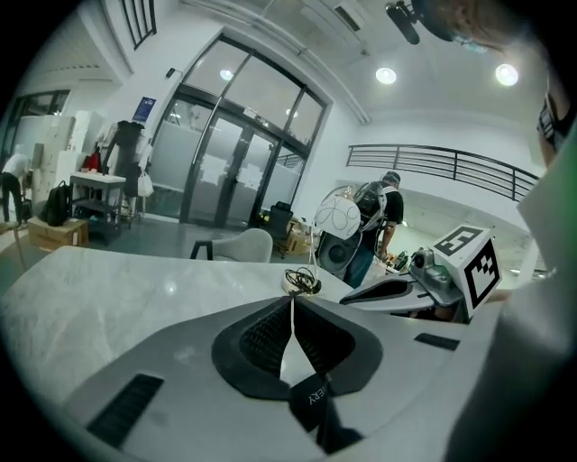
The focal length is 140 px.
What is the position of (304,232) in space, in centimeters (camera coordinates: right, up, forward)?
(30.7, -4.7, 330.9)

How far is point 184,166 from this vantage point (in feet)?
6.871

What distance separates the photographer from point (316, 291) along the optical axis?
0.444m

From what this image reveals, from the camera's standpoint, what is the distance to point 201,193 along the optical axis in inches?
97.34

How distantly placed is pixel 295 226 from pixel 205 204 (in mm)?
2054

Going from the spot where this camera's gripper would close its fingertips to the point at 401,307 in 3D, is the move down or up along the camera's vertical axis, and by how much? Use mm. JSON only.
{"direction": "down", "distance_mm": 23}

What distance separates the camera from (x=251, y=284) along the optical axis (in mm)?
421

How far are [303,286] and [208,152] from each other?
3.058m

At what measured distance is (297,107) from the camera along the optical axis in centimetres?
294.2

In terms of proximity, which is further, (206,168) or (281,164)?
(281,164)

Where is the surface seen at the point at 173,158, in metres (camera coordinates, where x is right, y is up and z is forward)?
(-2.231, 1.364, 1.919)

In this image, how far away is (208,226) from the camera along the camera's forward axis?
2771mm

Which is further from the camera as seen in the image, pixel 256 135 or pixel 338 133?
pixel 338 133

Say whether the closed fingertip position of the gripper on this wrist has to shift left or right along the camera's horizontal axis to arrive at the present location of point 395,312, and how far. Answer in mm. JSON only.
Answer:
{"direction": "right", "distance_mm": 96}

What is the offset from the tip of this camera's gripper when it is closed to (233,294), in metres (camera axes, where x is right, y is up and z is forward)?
(-0.170, -0.127, 0.237)

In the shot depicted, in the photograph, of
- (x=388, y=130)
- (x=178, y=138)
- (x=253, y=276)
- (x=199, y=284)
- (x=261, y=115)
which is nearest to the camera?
(x=199, y=284)

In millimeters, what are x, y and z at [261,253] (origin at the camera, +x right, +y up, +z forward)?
(-193, -143, 841)

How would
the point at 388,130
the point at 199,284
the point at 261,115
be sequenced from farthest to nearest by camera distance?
the point at 388,130 > the point at 261,115 > the point at 199,284

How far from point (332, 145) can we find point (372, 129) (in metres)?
1.580

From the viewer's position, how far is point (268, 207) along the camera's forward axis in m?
3.454

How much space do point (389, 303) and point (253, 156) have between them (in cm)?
337.2

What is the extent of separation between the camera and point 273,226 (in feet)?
9.643

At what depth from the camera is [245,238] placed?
3.018 feet

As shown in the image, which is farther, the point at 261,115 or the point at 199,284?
the point at 261,115

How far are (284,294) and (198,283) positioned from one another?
0.266 meters

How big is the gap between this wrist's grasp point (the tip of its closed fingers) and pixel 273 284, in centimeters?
39.1

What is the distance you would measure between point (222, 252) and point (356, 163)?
4.353 m
